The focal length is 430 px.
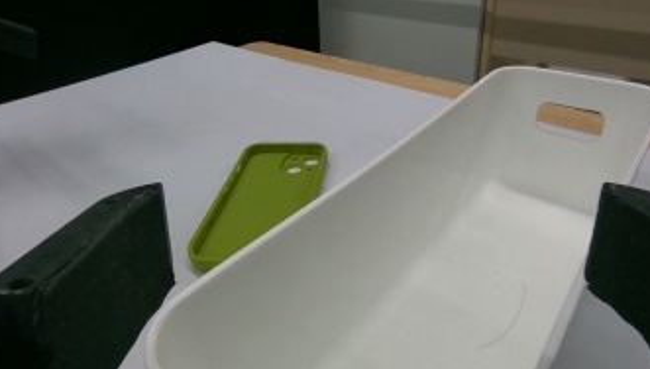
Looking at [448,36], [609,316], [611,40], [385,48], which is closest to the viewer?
[609,316]

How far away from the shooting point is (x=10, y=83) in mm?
983

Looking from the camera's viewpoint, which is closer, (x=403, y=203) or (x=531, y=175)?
(x=403, y=203)

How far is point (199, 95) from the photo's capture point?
53.9 cm

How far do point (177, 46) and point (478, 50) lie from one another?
1001 mm

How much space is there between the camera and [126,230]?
76mm

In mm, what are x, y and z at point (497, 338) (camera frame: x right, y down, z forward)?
(88, 79, 217)

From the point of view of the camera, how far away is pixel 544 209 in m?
0.30

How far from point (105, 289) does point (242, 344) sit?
0.10 m

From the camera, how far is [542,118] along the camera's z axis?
452 millimetres

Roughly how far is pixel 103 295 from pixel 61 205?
0.34m

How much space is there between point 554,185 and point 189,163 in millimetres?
303

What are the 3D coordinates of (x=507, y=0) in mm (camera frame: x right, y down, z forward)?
(601, -604, 1356)

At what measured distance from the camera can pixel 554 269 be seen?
0.824ft

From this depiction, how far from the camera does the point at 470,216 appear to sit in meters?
0.30

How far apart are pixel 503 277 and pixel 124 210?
229mm

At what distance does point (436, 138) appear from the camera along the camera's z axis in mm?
232

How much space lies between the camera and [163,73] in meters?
0.62

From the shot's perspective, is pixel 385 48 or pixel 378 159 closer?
pixel 378 159

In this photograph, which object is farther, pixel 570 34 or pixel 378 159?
pixel 570 34

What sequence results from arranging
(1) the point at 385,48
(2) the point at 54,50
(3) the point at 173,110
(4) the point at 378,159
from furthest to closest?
1. (1) the point at 385,48
2. (2) the point at 54,50
3. (3) the point at 173,110
4. (4) the point at 378,159

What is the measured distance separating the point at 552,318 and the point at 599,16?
1.32 metres

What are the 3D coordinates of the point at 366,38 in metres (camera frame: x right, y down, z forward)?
(0.171, -0.601, 1.727)
